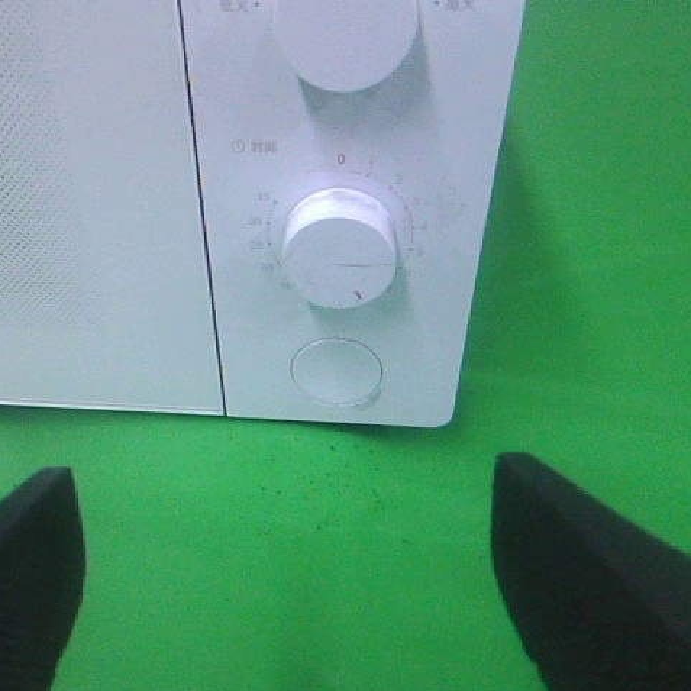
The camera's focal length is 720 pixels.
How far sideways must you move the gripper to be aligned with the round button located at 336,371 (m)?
0.022 m to the right.
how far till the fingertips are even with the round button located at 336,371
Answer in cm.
~16.0 cm.
